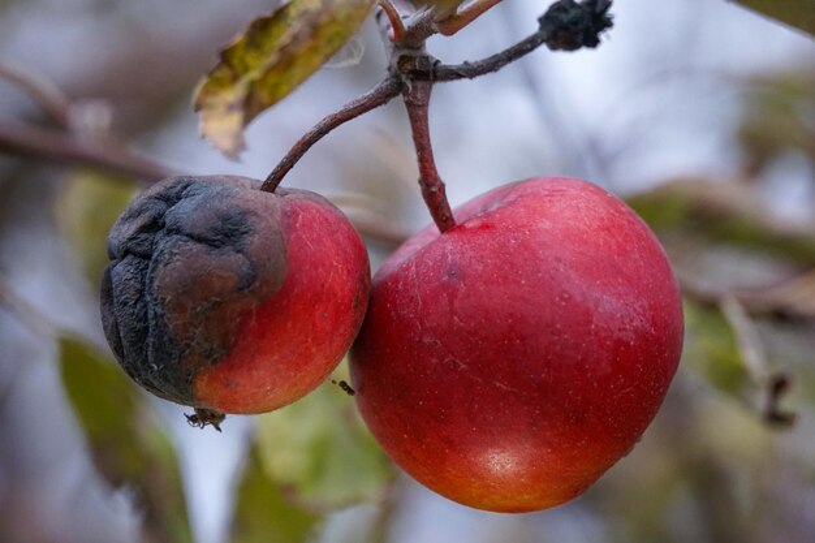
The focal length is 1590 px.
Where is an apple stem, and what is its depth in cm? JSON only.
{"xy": [426, 154], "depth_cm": 27.4}
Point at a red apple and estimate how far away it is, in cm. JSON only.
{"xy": [518, 345], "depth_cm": 26.4}
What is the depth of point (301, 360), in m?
0.260
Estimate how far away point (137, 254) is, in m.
0.260
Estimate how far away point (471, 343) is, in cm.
26.4
